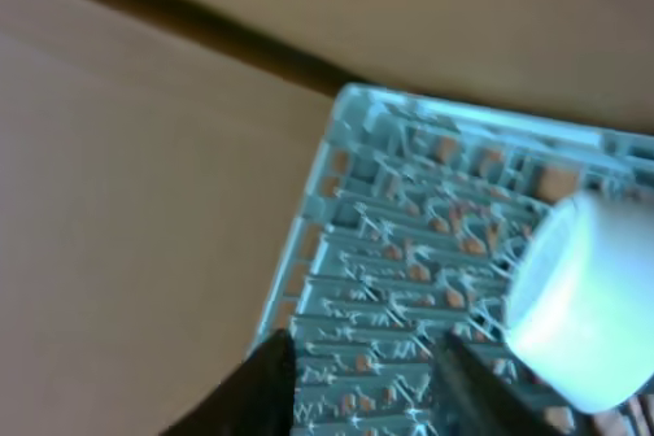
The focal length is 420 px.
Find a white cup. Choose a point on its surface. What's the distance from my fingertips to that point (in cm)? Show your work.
Where the fingertips would meet: at (361, 354), depth ≈ 9.5 cm
White cup: at (604, 292), depth ≈ 20.0 cm
Ahead = object depth - fingertip depth = 20.0 - 9.5 = 10.5 cm
Right of the fingertips ≈ 11.6 cm
Down from the fingertips ≈ 0.9 cm
Straight-line distance = sqrt(ahead^2 + right^2 + down^2) = sqrt(10.5^2 + 11.6^2 + 0.9^2) = 15.7 cm
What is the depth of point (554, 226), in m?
0.24
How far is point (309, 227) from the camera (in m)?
0.52
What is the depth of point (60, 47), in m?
0.41
